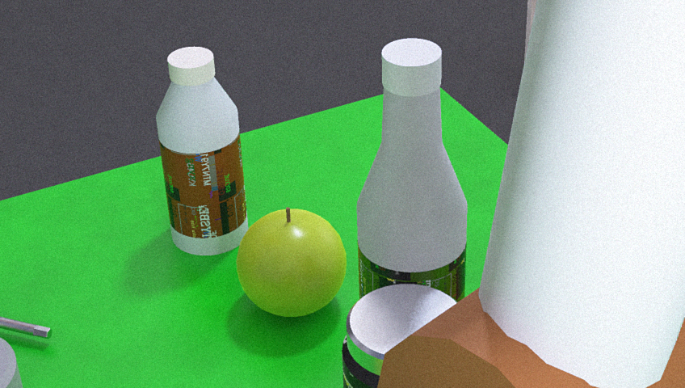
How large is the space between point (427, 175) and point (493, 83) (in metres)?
2.150

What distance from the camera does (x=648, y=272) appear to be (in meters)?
0.433

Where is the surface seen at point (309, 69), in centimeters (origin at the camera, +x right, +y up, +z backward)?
(-7.4, 28.4, -284.9)

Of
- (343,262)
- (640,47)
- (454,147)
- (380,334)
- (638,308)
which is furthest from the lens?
(454,147)

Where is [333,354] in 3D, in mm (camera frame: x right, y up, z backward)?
(-6, -101, -789)

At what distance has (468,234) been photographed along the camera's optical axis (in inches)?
35.05

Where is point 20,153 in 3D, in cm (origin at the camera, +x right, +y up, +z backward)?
(-66.4, 8.2, -258.7)

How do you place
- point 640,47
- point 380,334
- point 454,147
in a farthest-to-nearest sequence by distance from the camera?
1. point 454,147
2. point 380,334
3. point 640,47

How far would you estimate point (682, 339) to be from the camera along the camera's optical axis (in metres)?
0.499

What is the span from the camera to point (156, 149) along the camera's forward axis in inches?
101.69

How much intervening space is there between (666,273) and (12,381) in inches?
17.18

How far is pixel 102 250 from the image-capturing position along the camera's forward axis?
888 mm

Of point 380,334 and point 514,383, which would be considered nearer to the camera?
point 514,383

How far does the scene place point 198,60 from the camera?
81.8 cm

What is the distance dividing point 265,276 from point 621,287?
377 millimetres

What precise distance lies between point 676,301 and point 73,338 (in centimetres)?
46.6

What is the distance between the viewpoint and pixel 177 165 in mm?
841

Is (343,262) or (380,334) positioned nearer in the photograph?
(380,334)

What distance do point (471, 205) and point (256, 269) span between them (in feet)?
0.666

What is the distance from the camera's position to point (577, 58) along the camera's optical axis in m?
0.391

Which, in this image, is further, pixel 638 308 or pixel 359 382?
pixel 359 382

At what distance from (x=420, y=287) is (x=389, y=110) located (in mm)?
97

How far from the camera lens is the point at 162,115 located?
2.734ft
